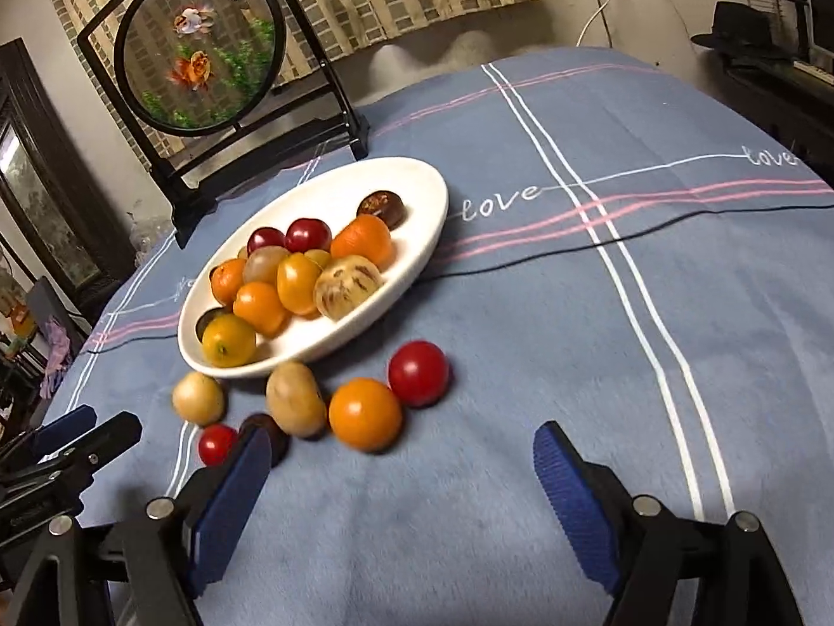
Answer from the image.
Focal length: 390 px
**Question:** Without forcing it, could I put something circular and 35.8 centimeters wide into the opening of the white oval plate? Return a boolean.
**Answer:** False

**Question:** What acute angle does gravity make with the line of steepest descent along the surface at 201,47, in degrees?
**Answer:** Roughly 0 degrees

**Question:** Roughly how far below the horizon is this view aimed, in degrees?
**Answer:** Roughly 42 degrees

